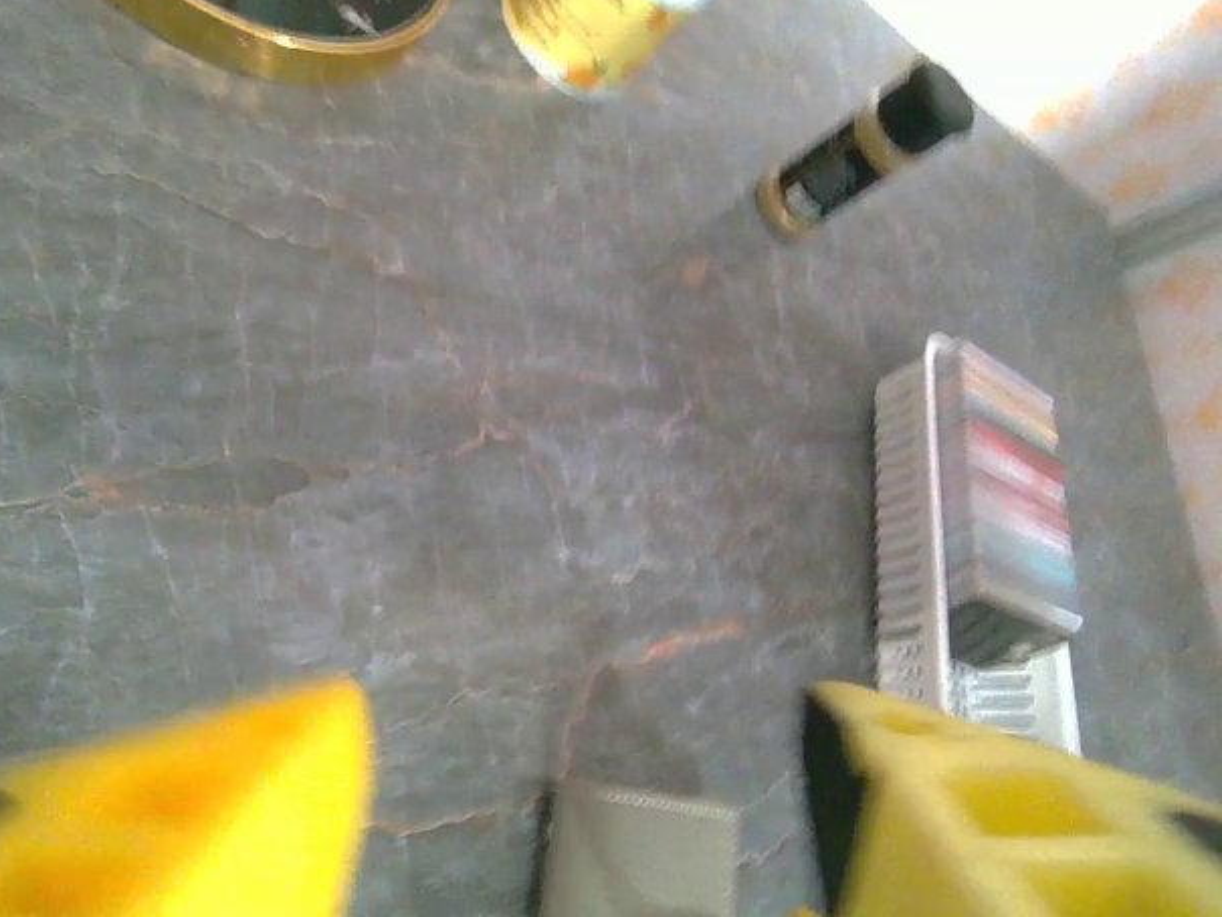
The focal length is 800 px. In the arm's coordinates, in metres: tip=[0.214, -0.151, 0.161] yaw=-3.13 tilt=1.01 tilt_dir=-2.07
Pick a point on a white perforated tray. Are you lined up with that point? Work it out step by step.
White perforated tray: pixel (1023, 699)
Where the gripper would land if it went straight down: (229, 741)
Offset right in the image: about 0.364 m
Offset up in the image: about 0.019 m
Image right, in the arm's axes = (cos(yaw), sin(yaw)) = (cos(-3.13), sin(-3.13)) = (-1.000, -0.012)
Image up, in the arm's axes = (-sin(yaw), cos(yaw)) = (0.012, -1.000)
Move = offset right * image right + offset up * image up = 0.364 * (-1.000, -0.012) + 0.019 * (0.012, -1.000) = (-0.364, -0.023) m
Goal = tip + move = (0.214, -0.151) + (-0.364, -0.023) = (-0.150, -0.174) m
Length of the move = sqrt((-0.364)^2 + (-0.023)^2) = 0.365 m
Lined up (within 0.02 m)? 0.365 >= 0.02, so no
